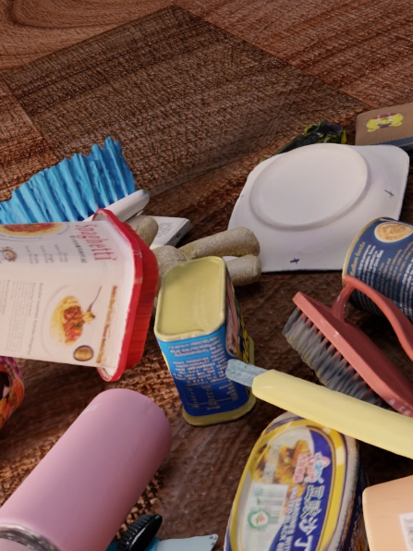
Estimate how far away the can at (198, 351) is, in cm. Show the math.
Opposite edges: (178, 265), (230, 420)
Actual span ≈ 12.3 cm
Span in pixels = √((230 − 178)² + (420 − 265)²) = 163 px
Focal length ≈ 850 px
Depth = focal length × actual span ÷ span in pixels = 850 × 12.3 ÷ 163 = 64.1 cm
